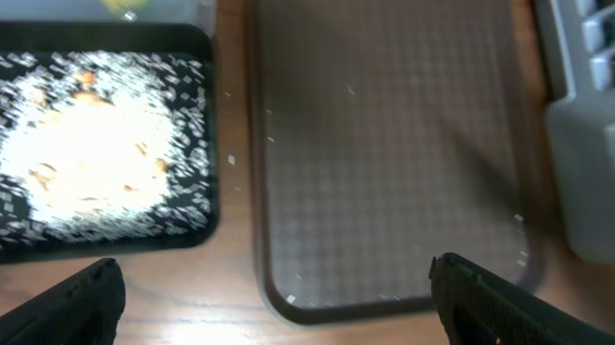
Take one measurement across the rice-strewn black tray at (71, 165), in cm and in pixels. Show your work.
Actual span ≈ 19.0 cm
Opposite edges: (71, 24), (71, 256)
Span in the image = 256 - 24 = 232 px
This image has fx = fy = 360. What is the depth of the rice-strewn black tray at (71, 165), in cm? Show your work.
Distance = focal length · actual span / span in the image = 360 · 19.0 / 232 = 29.5 cm
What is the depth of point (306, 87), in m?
0.348
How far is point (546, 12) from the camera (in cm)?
39.7
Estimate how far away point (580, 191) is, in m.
0.366
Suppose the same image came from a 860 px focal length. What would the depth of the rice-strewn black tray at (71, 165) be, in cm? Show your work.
Distance = focal length · actual span / span in the image = 860 · 19.0 / 232 = 70.4 cm
